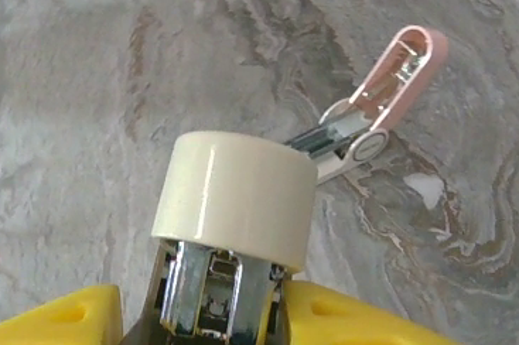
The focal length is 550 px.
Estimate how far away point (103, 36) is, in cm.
39.4
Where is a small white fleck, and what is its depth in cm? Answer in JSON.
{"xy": [429, 185], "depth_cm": 28.9}
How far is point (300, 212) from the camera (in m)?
0.074
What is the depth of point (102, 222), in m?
0.294
